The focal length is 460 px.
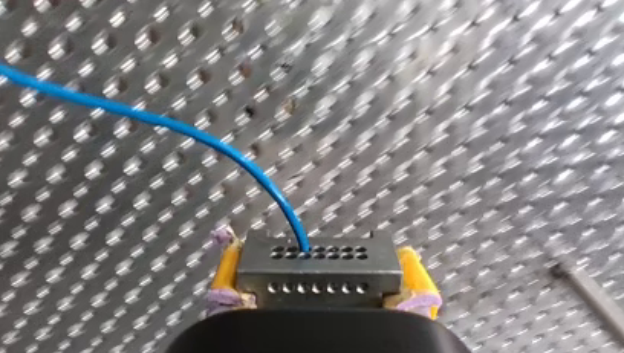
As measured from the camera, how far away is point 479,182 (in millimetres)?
253

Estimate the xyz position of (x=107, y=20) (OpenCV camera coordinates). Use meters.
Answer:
(-0.092, -0.070, 0.211)

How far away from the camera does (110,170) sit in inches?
9.42

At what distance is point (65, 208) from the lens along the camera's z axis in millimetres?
247

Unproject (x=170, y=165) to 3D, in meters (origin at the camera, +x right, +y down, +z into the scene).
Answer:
(-0.073, -0.006, 0.240)

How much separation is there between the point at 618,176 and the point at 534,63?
0.284 feet

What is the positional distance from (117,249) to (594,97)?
266mm

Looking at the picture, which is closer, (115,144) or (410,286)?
(410,286)

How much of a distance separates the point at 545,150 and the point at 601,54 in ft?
0.173

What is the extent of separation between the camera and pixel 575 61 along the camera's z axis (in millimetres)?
228

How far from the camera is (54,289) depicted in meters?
0.266

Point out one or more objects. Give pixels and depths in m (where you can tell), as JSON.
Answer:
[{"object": "black multi-hole connector", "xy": [314, 272], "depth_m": 0.134}, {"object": "blue cable", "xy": [178, 129]}]

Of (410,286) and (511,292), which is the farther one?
(511,292)

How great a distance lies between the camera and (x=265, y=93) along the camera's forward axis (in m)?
0.227

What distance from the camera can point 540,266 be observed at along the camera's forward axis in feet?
0.909

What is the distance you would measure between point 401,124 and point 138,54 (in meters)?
0.132

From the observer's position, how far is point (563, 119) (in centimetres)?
24.0

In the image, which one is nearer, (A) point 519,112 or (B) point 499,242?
(A) point 519,112
